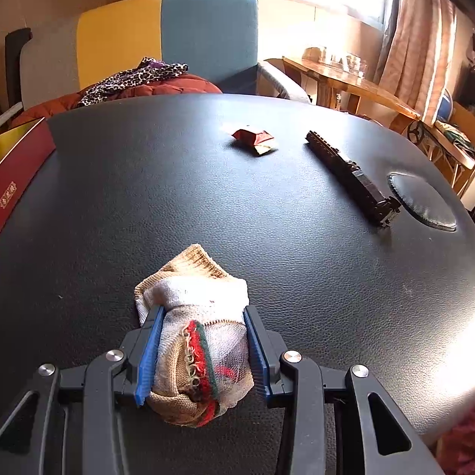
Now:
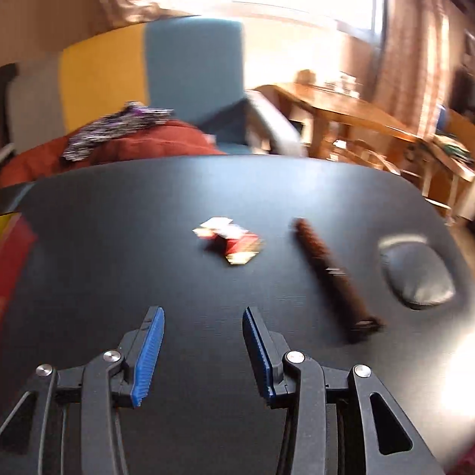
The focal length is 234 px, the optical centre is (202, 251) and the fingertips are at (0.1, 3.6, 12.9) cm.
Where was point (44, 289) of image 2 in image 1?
[56, 192]
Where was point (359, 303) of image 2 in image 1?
[375, 188]
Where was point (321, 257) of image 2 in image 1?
[335, 155]
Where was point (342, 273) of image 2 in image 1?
[356, 165]
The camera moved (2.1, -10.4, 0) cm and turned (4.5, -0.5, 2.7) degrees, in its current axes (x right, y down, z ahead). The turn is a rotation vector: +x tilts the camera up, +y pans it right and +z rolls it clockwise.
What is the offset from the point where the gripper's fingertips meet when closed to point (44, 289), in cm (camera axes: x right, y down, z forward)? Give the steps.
Match in image 1: (56, 192)
Lens distortion: too large to triangulate
Estimated depth ≈ 23.1 cm
Right of the camera ≈ -18.8 cm
Down from the camera ≈ 4.6 cm
Offset = (right, down, depth) − fingertips = (-18.8, 4.6, 23.1) − (0.1, 3.6, 12.9) = (-18.9, 1.0, 10.2) cm
Between the fingers? no
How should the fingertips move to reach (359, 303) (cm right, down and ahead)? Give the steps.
Match in image 1: (375, 188)
Lens distortion: too large to triangulate
Estimated depth ≈ 18.1 cm
Right of the camera ≈ 15.0 cm
Down from the camera ≈ 5.0 cm
Offset = (right, down, depth) − fingertips = (15.0, 5.0, 18.1) − (0.1, 3.6, 12.9) = (14.9, 1.4, 5.2) cm
Between the fingers? no
